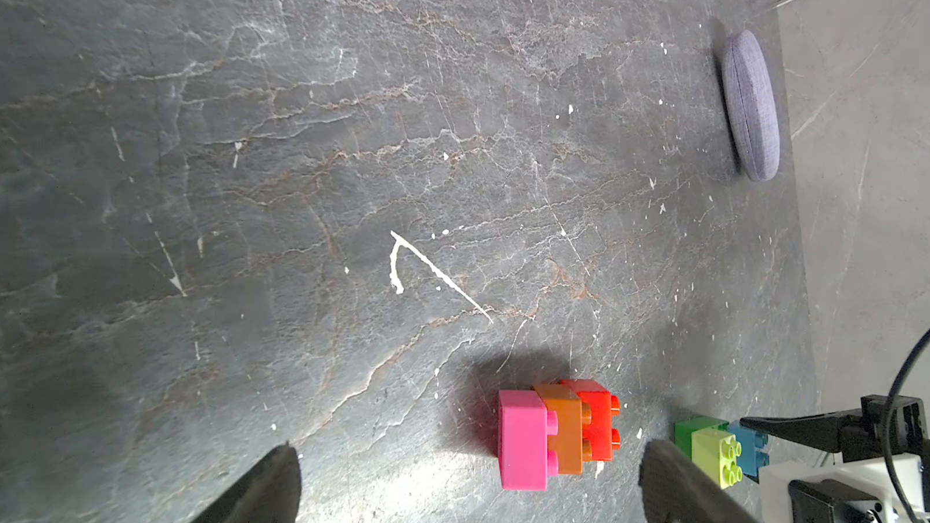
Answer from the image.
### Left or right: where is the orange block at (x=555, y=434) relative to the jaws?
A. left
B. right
B. right

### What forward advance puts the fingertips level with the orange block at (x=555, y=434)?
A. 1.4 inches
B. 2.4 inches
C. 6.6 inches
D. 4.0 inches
B. 2.4 inches

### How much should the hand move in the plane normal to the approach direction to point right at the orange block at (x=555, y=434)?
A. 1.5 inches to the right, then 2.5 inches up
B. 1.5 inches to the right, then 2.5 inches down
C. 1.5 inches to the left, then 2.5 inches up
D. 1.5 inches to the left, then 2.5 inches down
B. 1.5 inches to the right, then 2.5 inches down

